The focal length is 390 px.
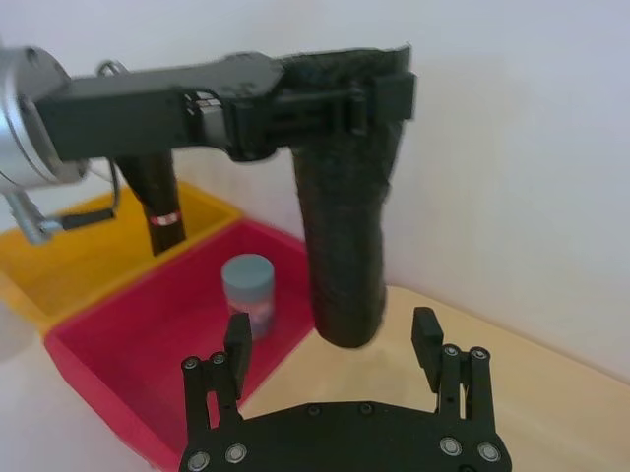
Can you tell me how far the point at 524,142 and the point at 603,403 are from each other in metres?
0.211

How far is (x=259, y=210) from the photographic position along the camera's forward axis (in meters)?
0.479

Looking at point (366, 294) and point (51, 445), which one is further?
point (51, 445)

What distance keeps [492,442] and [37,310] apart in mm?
377

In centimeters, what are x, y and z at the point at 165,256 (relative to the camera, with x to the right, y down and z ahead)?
(-15.4, 2.1, 40.7)

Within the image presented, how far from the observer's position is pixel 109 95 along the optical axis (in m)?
0.147

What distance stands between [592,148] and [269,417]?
0.859 feet

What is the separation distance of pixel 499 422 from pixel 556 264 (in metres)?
0.147

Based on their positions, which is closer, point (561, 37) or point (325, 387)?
point (561, 37)

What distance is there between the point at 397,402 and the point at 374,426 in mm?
276

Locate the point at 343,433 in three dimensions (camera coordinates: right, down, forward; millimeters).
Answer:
(8, 53, 104)

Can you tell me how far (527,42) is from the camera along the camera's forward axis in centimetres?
24.4

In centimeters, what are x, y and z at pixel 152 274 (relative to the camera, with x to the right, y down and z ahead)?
(-16.0, 3.8, 38.5)

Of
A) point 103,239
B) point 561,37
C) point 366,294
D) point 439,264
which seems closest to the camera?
point 366,294

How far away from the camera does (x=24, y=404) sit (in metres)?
0.343

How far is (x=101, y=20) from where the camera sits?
489mm

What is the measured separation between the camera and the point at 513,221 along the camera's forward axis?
0.988ft

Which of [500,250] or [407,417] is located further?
[500,250]

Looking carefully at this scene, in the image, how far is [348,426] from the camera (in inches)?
4.18

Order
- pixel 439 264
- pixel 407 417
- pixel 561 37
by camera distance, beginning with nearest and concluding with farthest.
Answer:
pixel 407 417, pixel 561 37, pixel 439 264

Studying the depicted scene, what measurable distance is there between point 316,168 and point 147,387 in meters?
0.300

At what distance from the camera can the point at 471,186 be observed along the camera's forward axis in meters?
0.307

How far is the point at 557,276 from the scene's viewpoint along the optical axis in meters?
0.300
